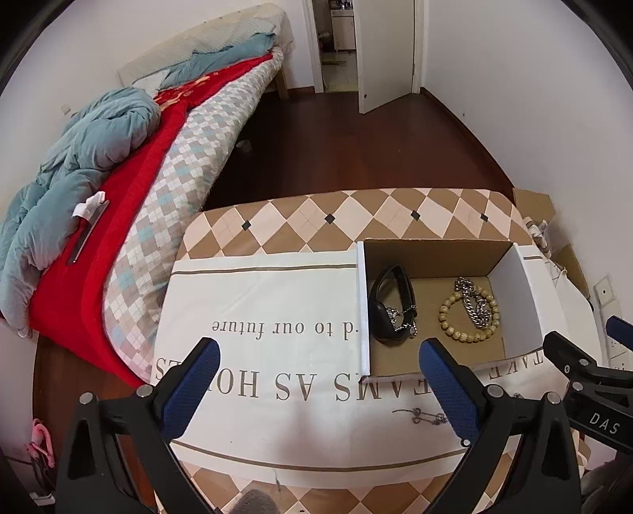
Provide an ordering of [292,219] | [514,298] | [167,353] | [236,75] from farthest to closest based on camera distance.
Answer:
[236,75] → [292,219] → [167,353] → [514,298]

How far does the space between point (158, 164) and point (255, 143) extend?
1.02 m

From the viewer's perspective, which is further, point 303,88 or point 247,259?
point 303,88

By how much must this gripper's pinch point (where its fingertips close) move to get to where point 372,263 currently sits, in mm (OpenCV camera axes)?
(56, -39, 114)

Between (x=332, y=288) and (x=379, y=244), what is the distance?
0.271ft

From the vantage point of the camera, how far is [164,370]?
9.36 inches

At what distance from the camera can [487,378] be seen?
19.8cm

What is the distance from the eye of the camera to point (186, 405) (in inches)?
2.73

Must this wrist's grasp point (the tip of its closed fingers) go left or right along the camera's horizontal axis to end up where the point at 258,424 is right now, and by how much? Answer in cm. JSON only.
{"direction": "left", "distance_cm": 6.0}

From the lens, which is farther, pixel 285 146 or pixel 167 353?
pixel 285 146

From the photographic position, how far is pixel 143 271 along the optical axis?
31.8 cm

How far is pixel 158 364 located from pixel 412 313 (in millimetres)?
309

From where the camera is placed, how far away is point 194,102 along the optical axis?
2.080 feet

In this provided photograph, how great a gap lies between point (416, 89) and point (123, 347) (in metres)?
2.48

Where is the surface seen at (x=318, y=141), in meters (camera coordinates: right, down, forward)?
(0.003, -0.719, 1.246)

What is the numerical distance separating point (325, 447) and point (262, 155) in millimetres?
1352

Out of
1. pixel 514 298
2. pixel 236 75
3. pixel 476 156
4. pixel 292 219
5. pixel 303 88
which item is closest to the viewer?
pixel 514 298

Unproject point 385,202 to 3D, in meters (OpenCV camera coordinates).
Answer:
(0.098, -0.096, 0.337)

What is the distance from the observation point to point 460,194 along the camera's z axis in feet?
1.10

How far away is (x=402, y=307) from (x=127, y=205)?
0.49m

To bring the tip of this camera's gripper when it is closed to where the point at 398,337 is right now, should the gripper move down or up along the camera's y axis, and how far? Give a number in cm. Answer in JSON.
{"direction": "down", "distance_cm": 3.2}

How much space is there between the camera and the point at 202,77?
1061 mm

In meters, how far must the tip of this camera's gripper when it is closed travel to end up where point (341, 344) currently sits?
0.12

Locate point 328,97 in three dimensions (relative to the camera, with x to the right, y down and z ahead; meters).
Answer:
(0.086, -1.410, 1.642)

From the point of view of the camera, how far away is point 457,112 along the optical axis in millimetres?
1195

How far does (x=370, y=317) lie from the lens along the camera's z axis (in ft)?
0.75

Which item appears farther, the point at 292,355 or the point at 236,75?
the point at 236,75
